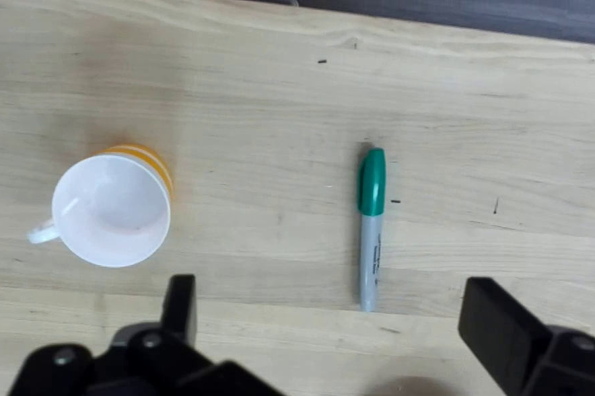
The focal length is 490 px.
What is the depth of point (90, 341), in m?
0.429
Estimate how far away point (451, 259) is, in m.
0.423
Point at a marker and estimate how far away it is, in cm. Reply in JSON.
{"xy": [371, 175], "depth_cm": 37.9}
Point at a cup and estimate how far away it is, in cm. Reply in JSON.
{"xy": [114, 189], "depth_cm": 37.4}
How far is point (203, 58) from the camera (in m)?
0.361
